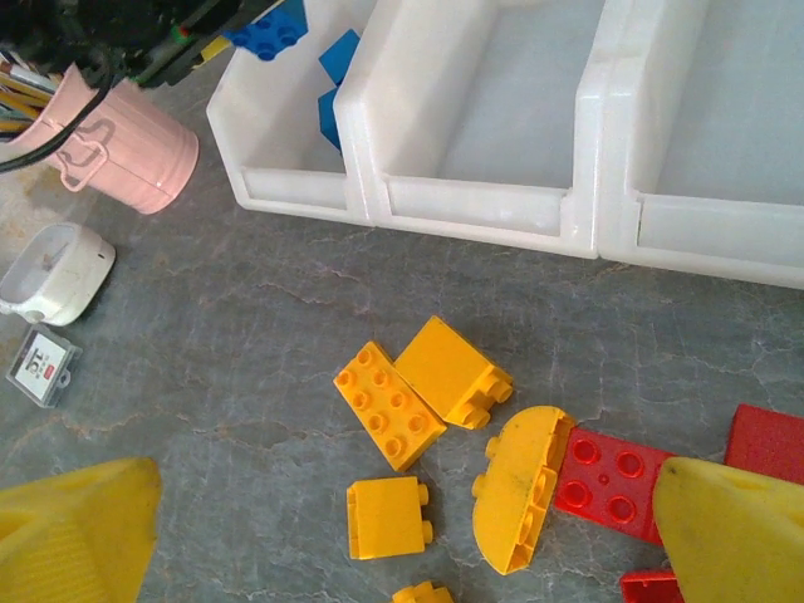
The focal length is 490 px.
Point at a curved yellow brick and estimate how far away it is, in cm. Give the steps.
Pixel: (525, 455)
Opposite edges: (489, 563), (540, 406)
Span in pixels = √((540 − 489)² + (563 − 406)²) = 165 px
True span ≈ 6.1 cm
Depth = focal length × true span / span in pixels = 490 × 6.1 / 165 = 18.1 cm
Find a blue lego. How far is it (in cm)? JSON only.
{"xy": [336, 59], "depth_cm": 33.6}
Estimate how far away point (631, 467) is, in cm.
17.8
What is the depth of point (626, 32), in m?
0.173
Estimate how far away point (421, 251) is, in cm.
28.5
